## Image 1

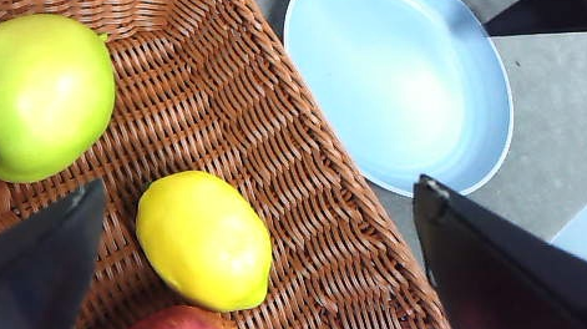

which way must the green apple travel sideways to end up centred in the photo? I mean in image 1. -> right
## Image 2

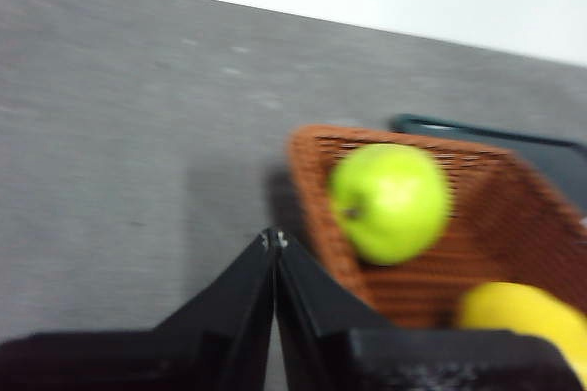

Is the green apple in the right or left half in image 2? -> right
